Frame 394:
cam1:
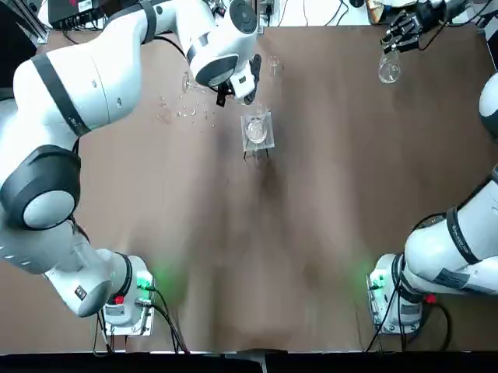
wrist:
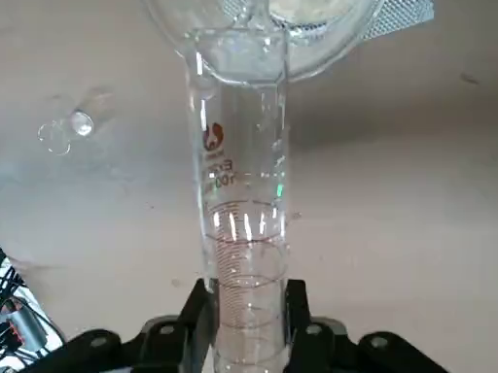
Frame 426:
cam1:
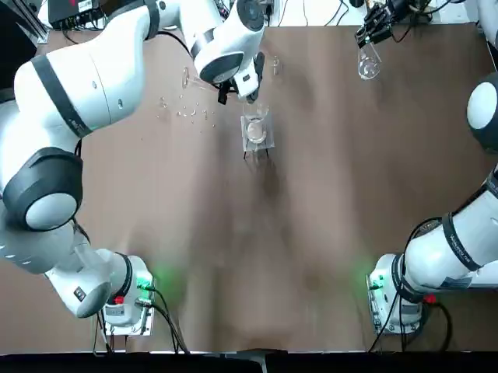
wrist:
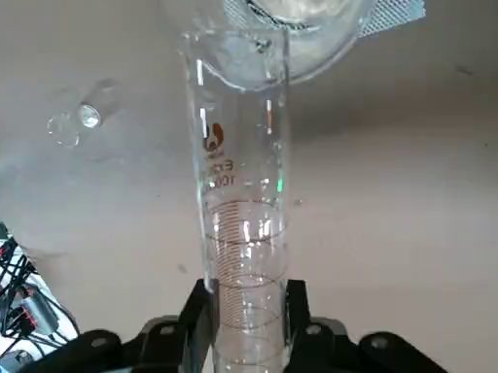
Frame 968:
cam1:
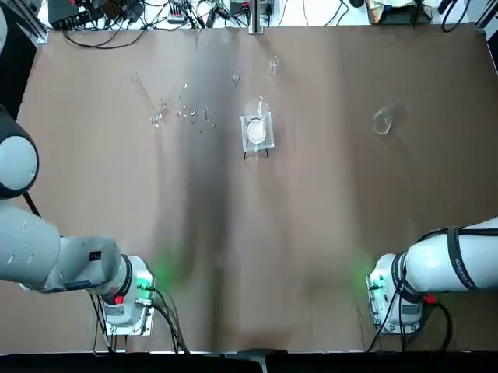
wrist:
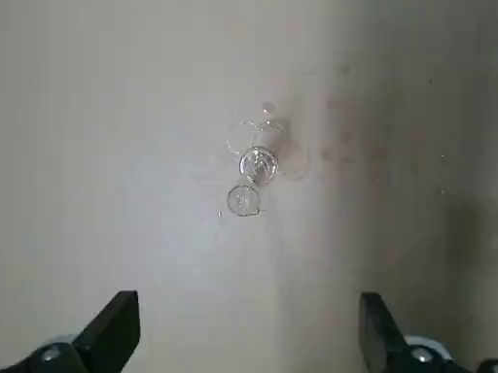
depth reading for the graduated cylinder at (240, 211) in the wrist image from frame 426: 12.9cm
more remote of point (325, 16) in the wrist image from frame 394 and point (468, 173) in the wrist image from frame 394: Point (468, 173) in the wrist image from frame 394
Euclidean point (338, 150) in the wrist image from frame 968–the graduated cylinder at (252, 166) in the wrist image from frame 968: 13.4cm
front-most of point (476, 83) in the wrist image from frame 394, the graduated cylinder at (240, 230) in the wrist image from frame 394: The graduated cylinder at (240, 230) in the wrist image from frame 394
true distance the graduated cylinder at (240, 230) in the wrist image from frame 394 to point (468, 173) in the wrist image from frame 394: 35.1cm
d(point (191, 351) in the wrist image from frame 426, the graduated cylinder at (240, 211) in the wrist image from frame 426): 4.6cm
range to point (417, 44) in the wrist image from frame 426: 35.2cm
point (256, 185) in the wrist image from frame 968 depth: 59.3cm
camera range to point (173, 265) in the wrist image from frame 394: 55.4cm
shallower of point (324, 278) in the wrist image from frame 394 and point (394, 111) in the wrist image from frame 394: Point (394, 111) in the wrist image from frame 394
